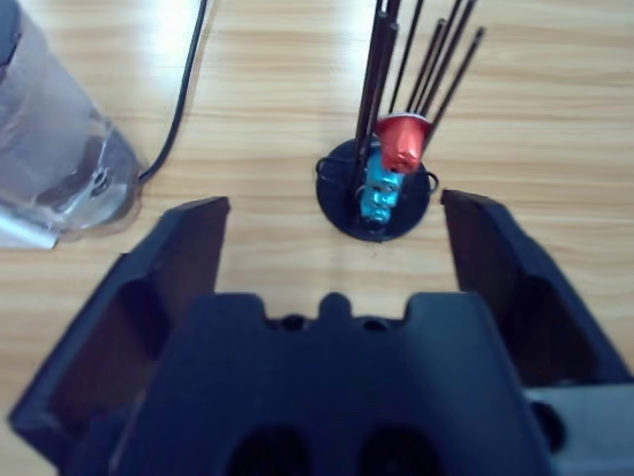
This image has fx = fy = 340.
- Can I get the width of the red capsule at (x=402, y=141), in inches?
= 1.1
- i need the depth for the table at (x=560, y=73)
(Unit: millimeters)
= 399
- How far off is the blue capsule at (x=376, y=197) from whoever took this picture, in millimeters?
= 258
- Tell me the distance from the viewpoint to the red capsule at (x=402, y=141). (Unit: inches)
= 7.7
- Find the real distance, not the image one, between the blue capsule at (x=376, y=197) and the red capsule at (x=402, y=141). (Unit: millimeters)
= 70
